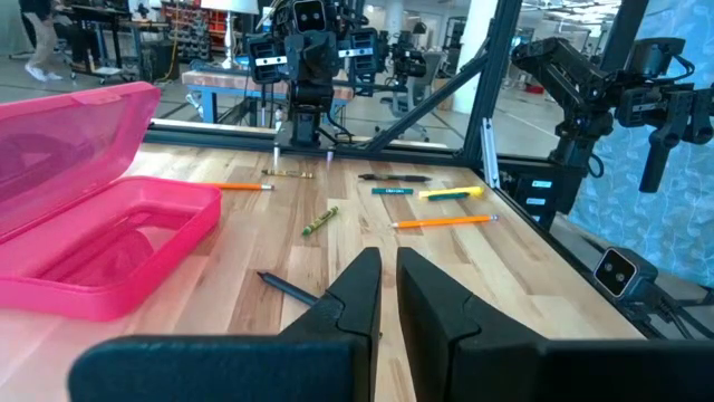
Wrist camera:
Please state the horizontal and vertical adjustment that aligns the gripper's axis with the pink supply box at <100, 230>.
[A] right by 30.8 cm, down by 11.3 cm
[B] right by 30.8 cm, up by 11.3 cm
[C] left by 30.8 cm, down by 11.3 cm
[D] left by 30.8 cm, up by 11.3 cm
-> C
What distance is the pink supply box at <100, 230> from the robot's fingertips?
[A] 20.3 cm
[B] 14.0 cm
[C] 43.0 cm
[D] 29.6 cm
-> C
